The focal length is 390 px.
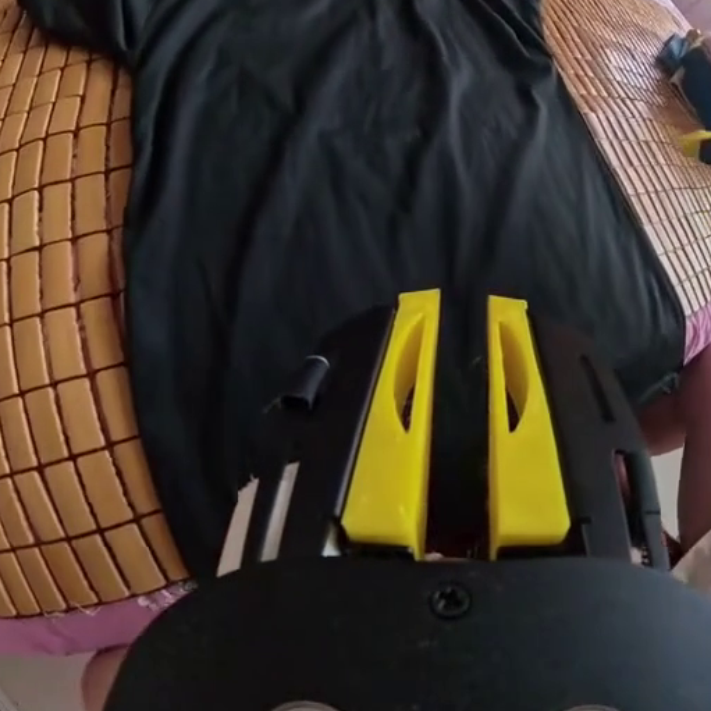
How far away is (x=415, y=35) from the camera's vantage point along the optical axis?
32.8cm

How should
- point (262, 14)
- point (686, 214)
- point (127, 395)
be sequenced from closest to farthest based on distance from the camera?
point (127, 395) < point (262, 14) < point (686, 214)

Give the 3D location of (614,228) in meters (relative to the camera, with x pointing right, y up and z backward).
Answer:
(0.280, 0.136, -0.349)

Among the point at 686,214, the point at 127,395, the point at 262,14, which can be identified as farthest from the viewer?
the point at 686,214

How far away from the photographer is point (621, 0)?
1.806 ft

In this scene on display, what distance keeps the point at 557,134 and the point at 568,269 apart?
0.571ft

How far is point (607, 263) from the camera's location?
33.5 centimetres

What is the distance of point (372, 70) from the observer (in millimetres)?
301

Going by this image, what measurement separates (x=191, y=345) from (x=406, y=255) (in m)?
0.16

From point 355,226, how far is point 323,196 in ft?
0.10

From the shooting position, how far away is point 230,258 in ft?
0.82

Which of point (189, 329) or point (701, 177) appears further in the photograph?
point (701, 177)

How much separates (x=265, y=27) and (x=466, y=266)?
291 mm

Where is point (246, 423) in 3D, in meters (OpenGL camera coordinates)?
(-0.067, -0.042, -0.240)

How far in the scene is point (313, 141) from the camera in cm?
27.4

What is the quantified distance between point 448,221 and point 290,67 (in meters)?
0.20

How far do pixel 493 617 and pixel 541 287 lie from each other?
31.1 cm

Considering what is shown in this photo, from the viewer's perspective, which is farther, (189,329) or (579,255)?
(579,255)

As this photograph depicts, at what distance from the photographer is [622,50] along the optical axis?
47.5cm

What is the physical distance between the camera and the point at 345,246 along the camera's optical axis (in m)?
0.27

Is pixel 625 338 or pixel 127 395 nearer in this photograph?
pixel 127 395

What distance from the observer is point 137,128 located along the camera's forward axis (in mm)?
241

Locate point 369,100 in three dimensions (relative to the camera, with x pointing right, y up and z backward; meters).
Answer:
(0.001, 0.216, -0.294)
